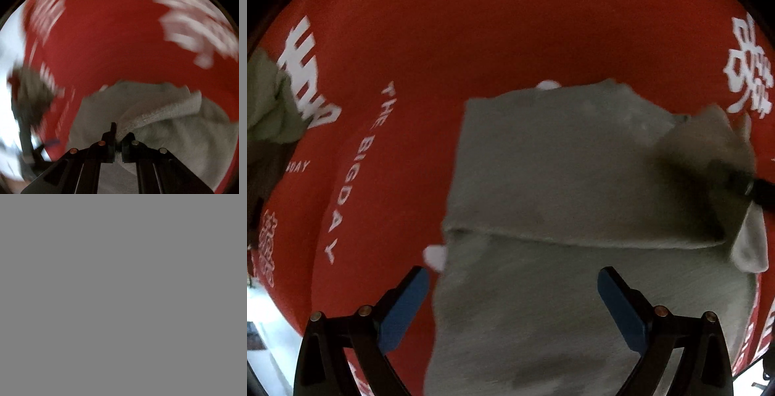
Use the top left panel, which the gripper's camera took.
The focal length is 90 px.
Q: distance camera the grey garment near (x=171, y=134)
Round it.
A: 13 centimeters
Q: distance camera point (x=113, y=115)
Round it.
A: 23 centimeters
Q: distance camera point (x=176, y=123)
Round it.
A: 13 centimeters
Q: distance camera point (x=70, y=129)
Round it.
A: 29 centimeters
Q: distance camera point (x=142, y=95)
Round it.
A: 22 centimeters
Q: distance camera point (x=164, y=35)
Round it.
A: 11 centimeters
